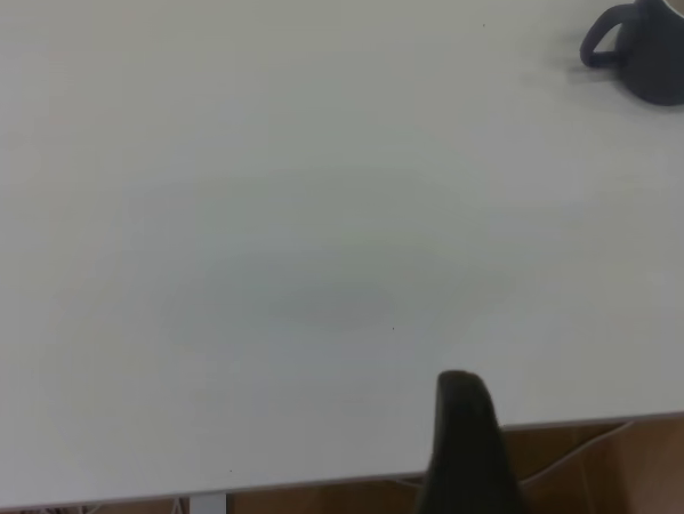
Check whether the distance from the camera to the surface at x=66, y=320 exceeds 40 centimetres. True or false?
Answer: true
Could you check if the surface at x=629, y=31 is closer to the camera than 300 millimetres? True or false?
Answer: false
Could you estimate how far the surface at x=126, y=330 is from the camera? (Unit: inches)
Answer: roughly 19.4 inches
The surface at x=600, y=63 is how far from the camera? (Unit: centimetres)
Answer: roughly 56.6 centimetres
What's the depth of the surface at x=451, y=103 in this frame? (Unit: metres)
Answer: roughly 0.576 metres
